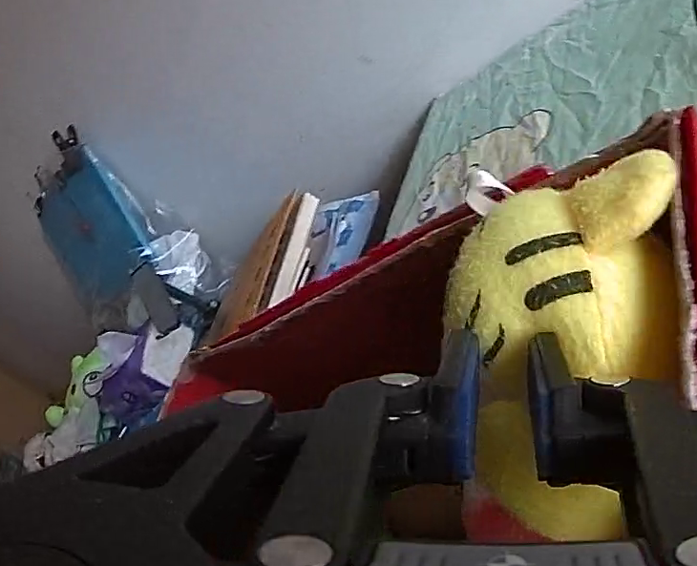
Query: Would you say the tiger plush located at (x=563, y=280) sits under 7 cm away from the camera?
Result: No
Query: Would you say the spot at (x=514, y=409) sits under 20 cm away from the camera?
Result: Yes
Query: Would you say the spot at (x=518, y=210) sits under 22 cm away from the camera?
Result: Yes
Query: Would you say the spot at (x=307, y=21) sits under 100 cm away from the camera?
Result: Yes
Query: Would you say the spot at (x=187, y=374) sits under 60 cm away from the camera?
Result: Yes
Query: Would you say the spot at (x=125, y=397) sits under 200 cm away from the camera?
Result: Yes
